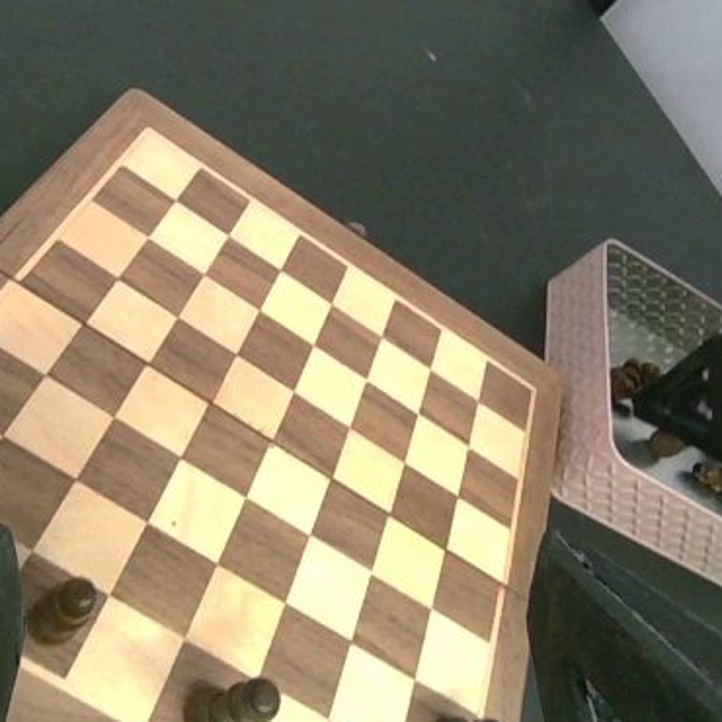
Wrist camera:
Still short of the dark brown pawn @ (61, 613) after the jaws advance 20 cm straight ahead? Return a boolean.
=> false
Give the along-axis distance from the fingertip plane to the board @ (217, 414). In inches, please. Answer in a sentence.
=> Along where the gripper points, the separation between its tips and the board @ (217, 414) is 7.8 in.
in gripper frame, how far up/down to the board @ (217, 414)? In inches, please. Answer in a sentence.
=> For the arm to point straight at the board @ (217, 414), its up/down shift in the gripper frame is 4.0 in down.
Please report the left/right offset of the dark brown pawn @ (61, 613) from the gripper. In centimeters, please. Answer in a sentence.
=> Lining my fingers up with the dark brown pawn @ (61, 613) takes a sideways move of 6.4 cm left.
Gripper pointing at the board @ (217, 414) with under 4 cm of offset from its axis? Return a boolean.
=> false
